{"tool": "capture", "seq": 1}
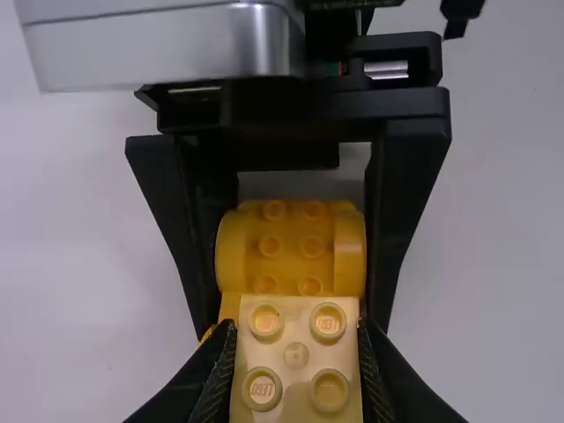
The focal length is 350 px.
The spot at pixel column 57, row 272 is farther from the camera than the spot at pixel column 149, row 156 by 5.0 cm.
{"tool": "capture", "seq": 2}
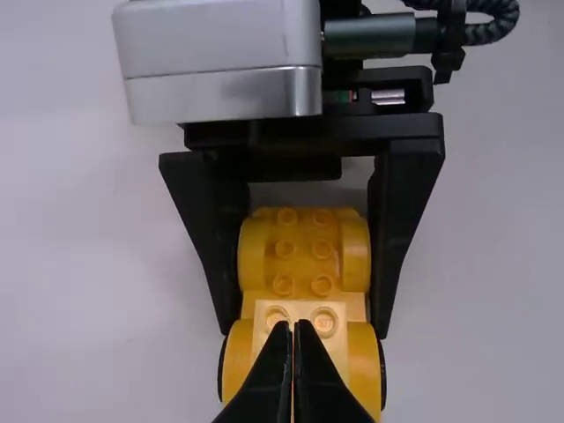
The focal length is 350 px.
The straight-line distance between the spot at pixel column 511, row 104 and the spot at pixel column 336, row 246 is 17.3 cm.
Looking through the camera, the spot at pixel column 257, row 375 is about 6.4 cm away.
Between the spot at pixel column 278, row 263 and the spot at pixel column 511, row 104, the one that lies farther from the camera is the spot at pixel column 511, row 104.
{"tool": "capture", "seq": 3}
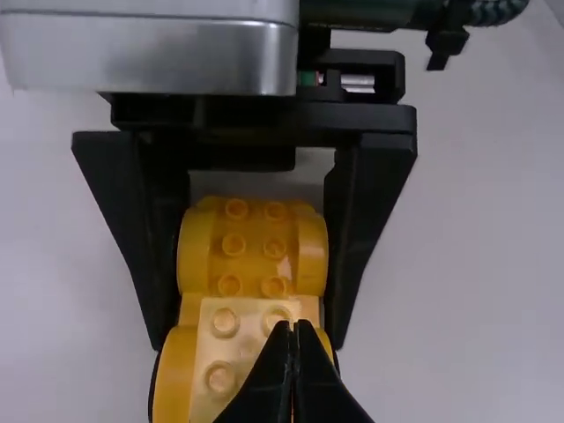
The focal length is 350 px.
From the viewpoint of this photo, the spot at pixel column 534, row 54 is 26.4 cm away.
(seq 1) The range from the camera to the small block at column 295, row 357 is 8.5 cm.
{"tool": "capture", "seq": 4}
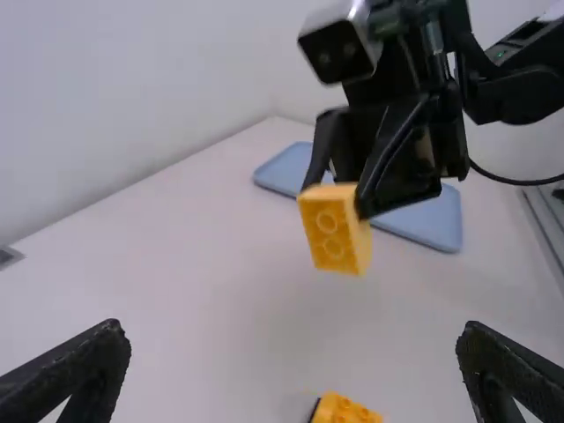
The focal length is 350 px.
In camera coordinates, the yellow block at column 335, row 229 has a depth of 17.9 cm.
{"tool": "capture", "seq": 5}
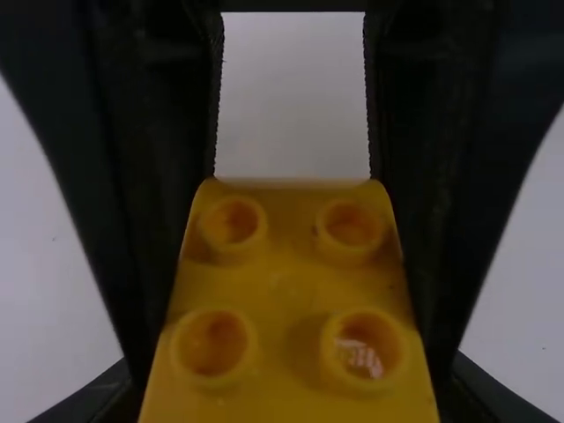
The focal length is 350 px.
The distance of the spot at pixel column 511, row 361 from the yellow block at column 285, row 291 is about 8.0 cm.
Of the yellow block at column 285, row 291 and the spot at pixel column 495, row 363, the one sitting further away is the spot at pixel column 495, row 363.
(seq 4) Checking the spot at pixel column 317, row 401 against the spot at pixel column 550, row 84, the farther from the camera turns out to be the spot at pixel column 317, row 401.
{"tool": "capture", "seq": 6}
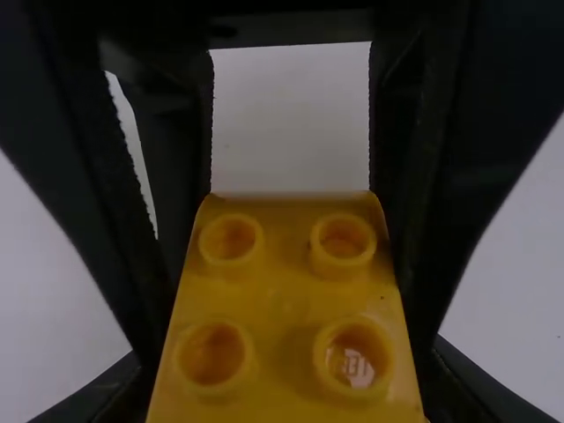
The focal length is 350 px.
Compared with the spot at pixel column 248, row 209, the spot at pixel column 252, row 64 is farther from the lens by 11.2 cm.
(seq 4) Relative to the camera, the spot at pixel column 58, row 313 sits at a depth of 33.0 cm.
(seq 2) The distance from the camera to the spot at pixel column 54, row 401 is 14.6 cm.
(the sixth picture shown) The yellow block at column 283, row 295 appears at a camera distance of 5.9 cm.
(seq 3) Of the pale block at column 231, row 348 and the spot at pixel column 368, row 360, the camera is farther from the spot at pixel column 368, row 360.
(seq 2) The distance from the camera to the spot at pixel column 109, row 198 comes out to 20.1 cm.
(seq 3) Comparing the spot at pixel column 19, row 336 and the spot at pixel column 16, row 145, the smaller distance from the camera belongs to the spot at pixel column 19, row 336.
